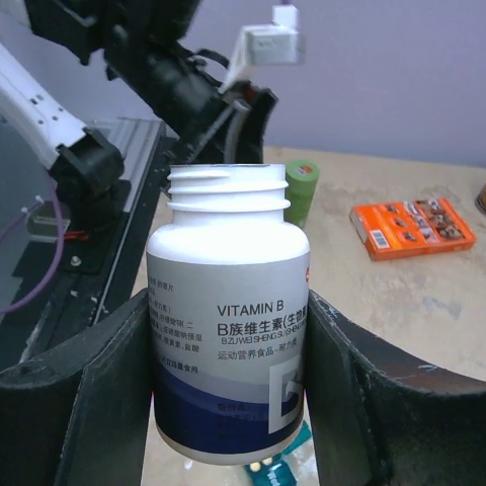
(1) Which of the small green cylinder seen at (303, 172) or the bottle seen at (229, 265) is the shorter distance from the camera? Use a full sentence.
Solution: In the depth comparison of the small green cylinder seen at (303, 172) and the bottle seen at (229, 265), the closer one is the bottle.
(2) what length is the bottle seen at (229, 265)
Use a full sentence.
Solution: End to end, the bottle seen at (229, 265) spans about 8.2 cm.
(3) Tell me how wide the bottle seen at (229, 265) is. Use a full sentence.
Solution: The breadth of the bottle seen at (229, 265) is about 4.6 cm.
